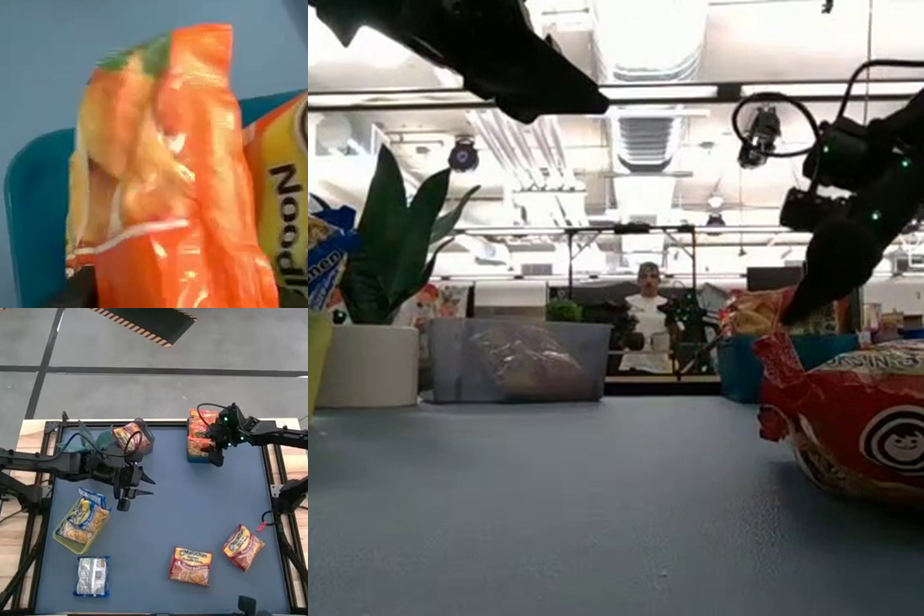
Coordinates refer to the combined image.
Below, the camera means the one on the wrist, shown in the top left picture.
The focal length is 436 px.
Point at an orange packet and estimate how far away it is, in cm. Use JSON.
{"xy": [175, 245], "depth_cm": 7.7}
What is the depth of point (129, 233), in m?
0.08
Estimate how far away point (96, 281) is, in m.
0.10
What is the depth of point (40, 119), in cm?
22.1
